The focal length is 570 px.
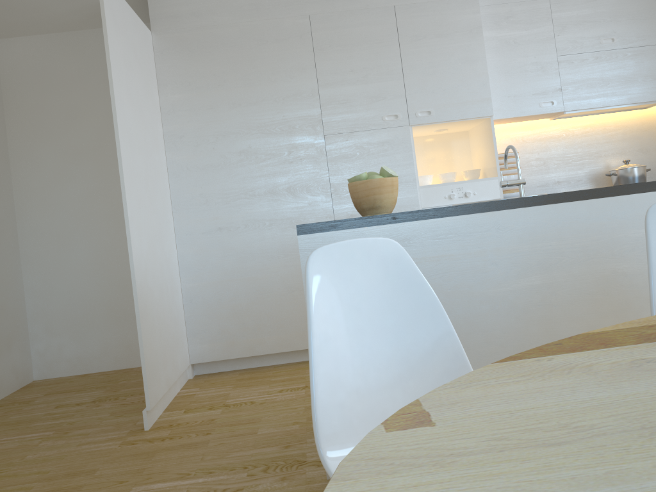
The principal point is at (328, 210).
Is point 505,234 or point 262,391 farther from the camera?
point 262,391

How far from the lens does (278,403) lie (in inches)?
121

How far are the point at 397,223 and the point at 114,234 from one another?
305 centimetres

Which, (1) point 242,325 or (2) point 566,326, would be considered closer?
(2) point 566,326

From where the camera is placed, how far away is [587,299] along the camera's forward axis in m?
2.15

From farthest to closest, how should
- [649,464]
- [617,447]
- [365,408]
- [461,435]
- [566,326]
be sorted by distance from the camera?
[566,326], [365,408], [461,435], [617,447], [649,464]

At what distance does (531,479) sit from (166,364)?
10.3ft

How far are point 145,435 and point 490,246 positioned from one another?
1944 millimetres

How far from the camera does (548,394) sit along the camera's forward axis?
2.05 feet

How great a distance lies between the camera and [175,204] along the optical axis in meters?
3.89

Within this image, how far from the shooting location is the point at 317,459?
2296 mm

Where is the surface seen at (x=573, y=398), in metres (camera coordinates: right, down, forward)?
(0.26, 0.20, 0.60)

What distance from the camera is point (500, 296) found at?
84.2 inches

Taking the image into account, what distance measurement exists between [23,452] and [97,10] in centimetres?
301

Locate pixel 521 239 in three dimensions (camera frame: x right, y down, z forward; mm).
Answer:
(734, 112, 2146)

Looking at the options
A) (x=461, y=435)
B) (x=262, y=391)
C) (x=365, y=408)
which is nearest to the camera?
(x=461, y=435)

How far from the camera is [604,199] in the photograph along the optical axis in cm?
216

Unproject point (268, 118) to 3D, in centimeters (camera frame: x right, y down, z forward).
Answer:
(-41, -63, 393)

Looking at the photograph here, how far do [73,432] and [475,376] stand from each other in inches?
115

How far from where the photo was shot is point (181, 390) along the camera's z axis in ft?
11.8

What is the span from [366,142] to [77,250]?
2435 mm

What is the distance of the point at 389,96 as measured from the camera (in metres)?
3.96

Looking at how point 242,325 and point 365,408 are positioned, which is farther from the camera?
point 242,325
